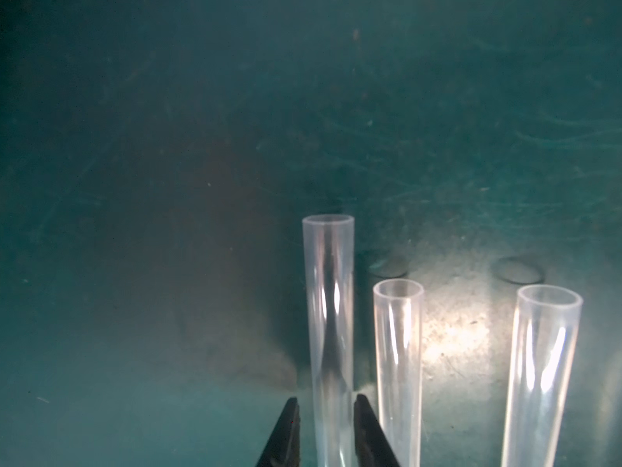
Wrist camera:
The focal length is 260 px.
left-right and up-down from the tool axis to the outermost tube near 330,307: 0.1 centimetres right, 3.0 centimetres up.
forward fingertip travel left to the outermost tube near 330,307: 0.8 centimetres.
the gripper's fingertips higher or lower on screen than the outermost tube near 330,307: Lower.
